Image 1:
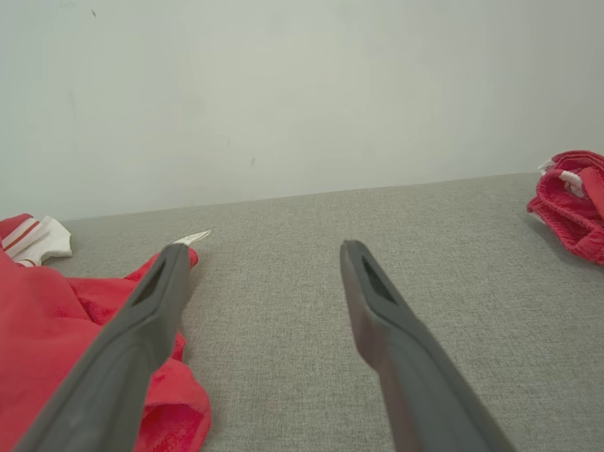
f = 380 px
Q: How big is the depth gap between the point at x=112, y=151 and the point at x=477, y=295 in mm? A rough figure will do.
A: 344
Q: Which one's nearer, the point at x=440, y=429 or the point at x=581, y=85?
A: point at x=440, y=429
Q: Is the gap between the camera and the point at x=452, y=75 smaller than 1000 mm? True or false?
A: True.
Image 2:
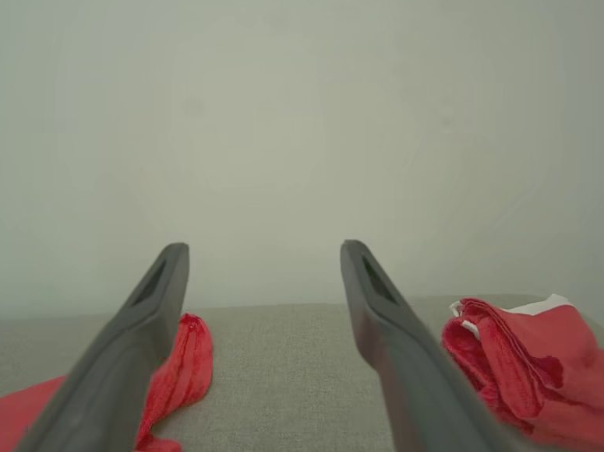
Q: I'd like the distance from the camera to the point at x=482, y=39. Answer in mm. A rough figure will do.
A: 540
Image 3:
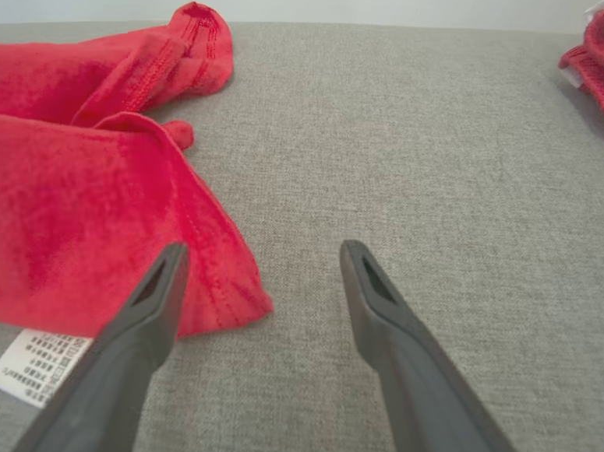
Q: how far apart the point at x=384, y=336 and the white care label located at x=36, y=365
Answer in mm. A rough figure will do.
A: 111
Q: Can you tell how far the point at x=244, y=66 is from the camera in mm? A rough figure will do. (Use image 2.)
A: 544
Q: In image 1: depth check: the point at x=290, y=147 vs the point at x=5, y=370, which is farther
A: point at x=290, y=147
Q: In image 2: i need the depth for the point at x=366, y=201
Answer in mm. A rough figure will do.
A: 593
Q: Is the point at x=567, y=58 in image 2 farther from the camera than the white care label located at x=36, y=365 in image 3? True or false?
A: True.
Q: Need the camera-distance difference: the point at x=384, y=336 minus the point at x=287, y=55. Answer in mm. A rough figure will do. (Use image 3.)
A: -187
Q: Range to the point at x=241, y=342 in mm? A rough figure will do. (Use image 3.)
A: 125
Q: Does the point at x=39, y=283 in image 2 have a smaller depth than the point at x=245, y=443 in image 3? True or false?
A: False.
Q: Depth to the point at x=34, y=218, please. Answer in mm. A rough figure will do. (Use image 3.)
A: 120
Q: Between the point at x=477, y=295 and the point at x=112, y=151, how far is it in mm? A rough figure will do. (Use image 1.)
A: 578
